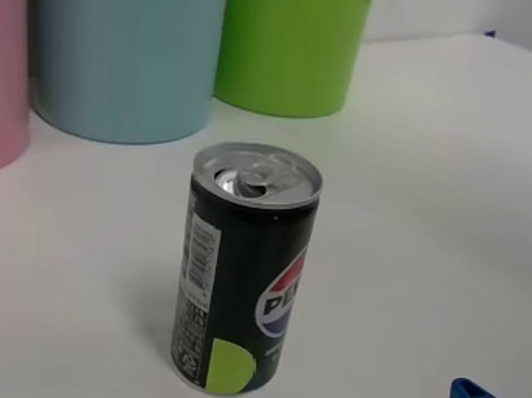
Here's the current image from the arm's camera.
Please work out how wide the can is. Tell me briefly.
The can: about 0.048 m.
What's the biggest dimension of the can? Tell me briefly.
0.113 m or so.
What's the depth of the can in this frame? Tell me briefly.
Estimated at 0.228 m.
